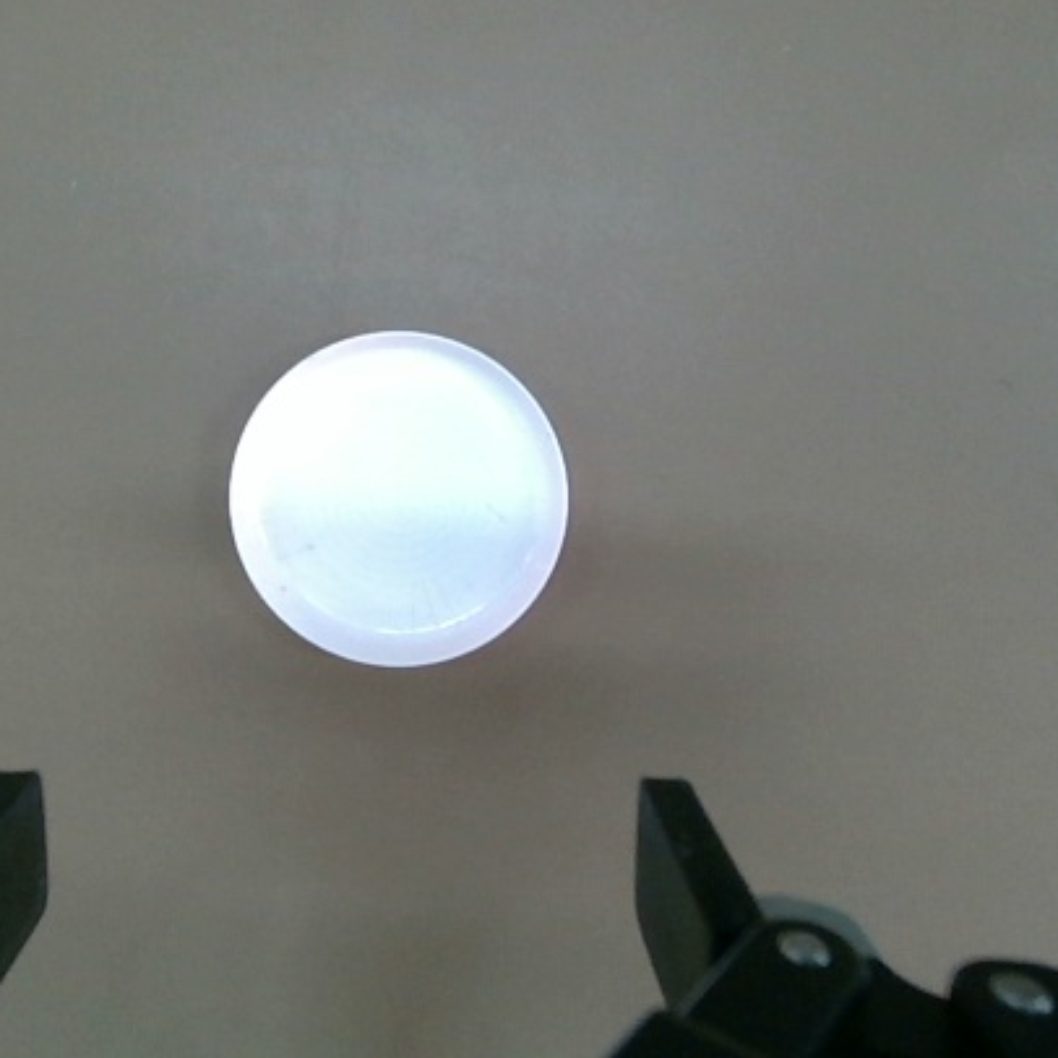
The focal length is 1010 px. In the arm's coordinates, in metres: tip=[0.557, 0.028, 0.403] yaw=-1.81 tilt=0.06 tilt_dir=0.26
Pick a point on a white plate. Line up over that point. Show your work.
White plate: pixel (400, 496)
Going straight down, the gripper lands at: (414, 498)
Error right in the image ≈ -0.008 m
Error up in the image ≈ 0.001 m
Image right, in the arm's axes = (cos(yaw), sin(yaw)) = (cos(-1.81), sin(-1.81)) = (-0.237, -0.972)
Image up, in the arm's axes = (-sin(yaw), cos(yaw)) = (0.972, -0.237)
Move = error right × image right + error up × image up = -0.008 × (-0.237, -0.972) + 0.001 × (0.972, -0.237) = (0.003, 0.008) m
Goal = tip + move = (0.557, 0.028) + (0.003, 0.008) = (0.560, 0.036) m
Distance to move = √(0.003² + 0.008²) = 0.009 m
Lined up before moving (within 0.02 m)? 0.009 < 0.02, so yes
